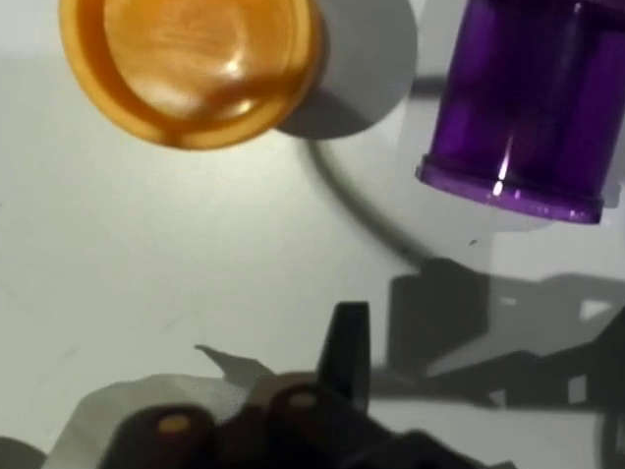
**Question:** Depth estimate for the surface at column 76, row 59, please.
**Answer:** 15.4 centimeters or so.

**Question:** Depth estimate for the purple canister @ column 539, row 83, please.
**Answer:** 14.6 centimeters or so.

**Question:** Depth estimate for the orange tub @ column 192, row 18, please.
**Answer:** 15.2 centimeters or so.

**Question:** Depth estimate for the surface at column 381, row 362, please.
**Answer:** 20.9 centimeters or so.

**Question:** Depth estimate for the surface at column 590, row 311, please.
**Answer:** 19.4 centimeters or so.

